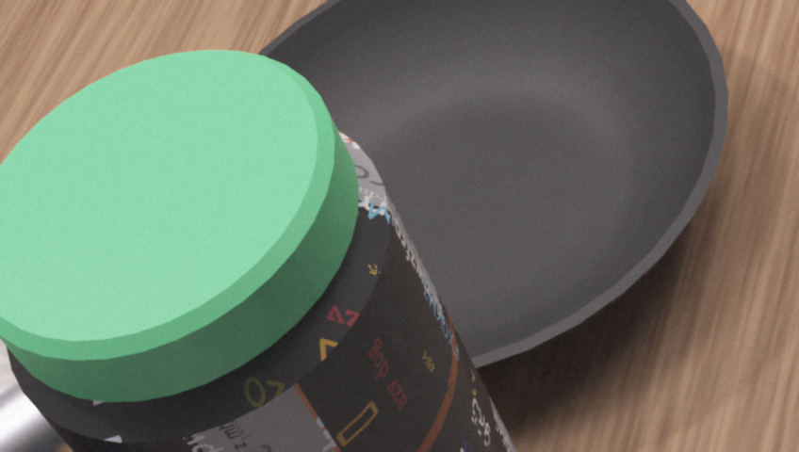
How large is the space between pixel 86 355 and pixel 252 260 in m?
0.03

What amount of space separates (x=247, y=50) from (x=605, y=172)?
131 mm

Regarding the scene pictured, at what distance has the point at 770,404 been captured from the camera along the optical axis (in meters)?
0.37

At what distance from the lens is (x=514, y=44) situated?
1.478ft

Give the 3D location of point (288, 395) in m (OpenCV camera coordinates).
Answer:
(-0.016, 0.025, 0.254)

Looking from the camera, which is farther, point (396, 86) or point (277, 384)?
point (396, 86)

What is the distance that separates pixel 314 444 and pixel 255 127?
0.05 m

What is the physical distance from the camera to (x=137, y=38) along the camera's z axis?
1.712 feet

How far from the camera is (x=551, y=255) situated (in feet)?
1.34

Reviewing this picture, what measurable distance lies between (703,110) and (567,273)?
50 mm

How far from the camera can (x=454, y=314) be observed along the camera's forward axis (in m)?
0.41

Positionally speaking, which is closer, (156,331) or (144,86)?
(156,331)

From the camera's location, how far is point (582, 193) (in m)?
0.42

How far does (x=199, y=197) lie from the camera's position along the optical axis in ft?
0.84

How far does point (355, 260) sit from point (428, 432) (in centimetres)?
3.8

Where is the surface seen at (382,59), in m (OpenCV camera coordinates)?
(-0.005, -0.045, 0.458)

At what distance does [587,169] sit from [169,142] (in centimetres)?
17.8

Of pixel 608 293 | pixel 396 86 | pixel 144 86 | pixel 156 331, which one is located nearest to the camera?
pixel 156 331

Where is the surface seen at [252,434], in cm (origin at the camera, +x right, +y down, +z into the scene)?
(-2.2, 3.1, 25.6)

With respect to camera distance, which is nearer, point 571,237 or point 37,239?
point 37,239

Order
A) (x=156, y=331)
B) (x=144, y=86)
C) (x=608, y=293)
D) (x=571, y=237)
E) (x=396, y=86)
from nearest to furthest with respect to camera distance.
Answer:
1. (x=156, y=331)
2. (x=144, y=86)
3. (x=608, y=293)
4. (x=571, y=237)
5. (x=396, y=86)

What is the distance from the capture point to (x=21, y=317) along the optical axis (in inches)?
9.91

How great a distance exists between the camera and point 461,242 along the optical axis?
421mm
